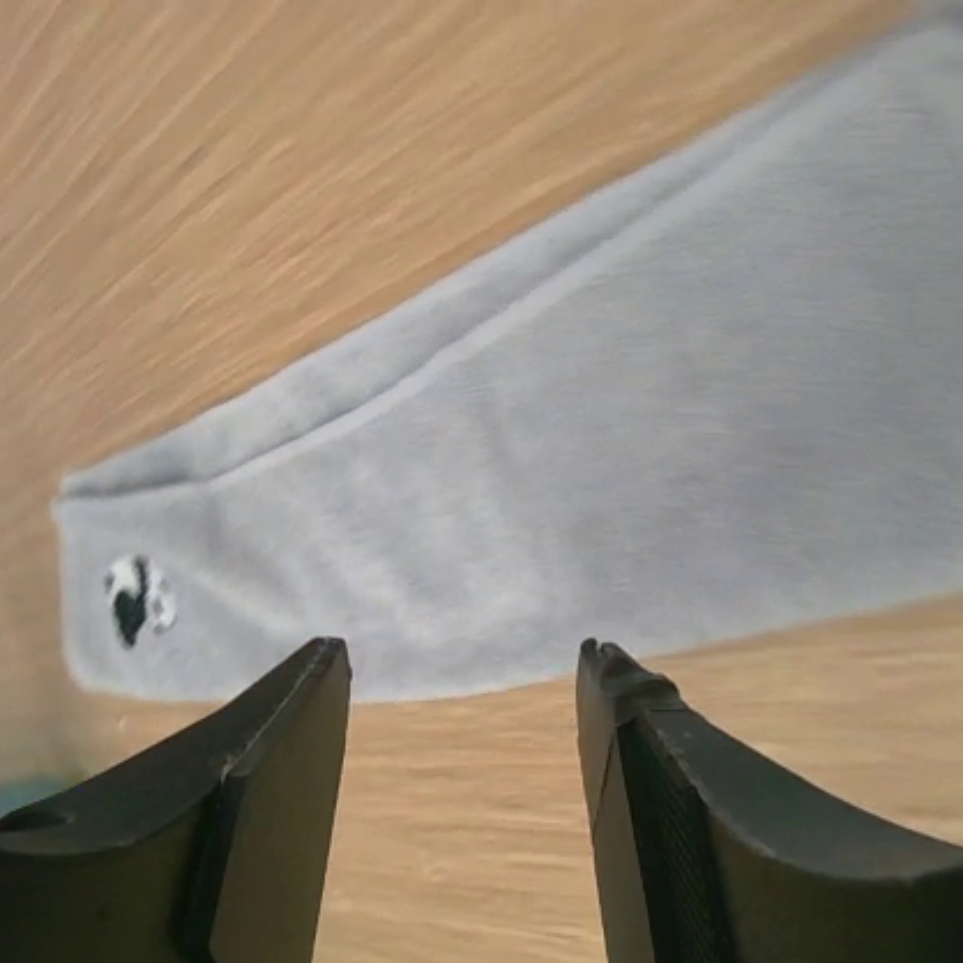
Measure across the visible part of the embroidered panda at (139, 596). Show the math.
Actual size ≈ 4.2 cm
Edge pixels: (127, 558), (152, 633)
Size in pixels = √((152 - 127)² + (633 - 558)²) = 79 px
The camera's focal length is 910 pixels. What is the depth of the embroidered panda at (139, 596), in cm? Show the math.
Depth = focal length · actual size / size in pixels = 910 · 4.2 / 79 = 48.4 cm
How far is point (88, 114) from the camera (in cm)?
41.7
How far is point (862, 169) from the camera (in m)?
0.209
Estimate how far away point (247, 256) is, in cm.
36.5
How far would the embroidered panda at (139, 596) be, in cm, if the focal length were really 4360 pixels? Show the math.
Depth = focal length · actual size / size in pixels = 4360 · 4.2 / 79 = 231.8 cm
